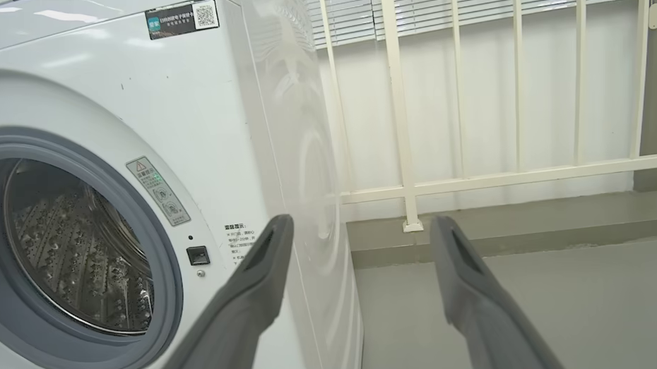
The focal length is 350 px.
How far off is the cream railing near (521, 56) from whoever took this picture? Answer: around 110.8 centimetres
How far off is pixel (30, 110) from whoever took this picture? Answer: around 36.8 centimetres
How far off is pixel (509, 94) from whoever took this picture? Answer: around 119.2 centimetres
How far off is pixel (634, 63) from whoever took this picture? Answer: around 108.4 centimetres
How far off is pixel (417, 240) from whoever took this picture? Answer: around 119.8 centimetres
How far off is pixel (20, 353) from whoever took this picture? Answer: around 46.9 centimetres
